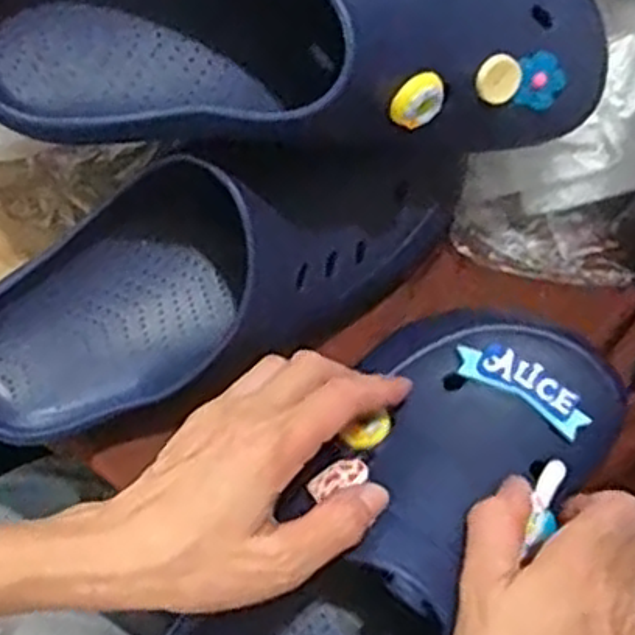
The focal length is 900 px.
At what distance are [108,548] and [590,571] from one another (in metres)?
0.18

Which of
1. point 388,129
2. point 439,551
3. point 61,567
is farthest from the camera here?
point 388,129

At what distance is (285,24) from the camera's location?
46.0cm

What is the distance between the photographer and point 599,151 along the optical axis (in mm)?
493

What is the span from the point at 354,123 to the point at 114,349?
0.17 m

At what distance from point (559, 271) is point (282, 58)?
0.19m

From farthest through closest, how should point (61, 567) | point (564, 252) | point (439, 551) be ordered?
point (564, 252)
point (439, 551)
point (61, 567)

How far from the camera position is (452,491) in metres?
0.41

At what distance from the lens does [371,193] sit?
457mm

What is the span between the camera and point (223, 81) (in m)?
0.41

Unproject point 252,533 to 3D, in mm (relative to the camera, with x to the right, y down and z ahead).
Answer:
(-25, 81, 348)

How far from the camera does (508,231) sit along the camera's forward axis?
0.51 m

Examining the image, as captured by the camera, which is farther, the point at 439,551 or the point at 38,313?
the point at 38,313

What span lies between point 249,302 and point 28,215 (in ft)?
0.52

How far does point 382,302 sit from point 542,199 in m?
0.11

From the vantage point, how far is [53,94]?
1.278 feet

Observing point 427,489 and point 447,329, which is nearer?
point 427,489

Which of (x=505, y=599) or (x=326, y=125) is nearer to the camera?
(x=505, y=599)

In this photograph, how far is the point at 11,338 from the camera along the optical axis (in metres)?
0.44

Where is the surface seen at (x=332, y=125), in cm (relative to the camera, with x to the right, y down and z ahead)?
(0.7, -9.1, 42.1)

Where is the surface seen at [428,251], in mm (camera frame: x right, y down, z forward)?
(60, -37, 497)

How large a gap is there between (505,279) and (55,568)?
0.28m

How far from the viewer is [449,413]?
0.43 meters
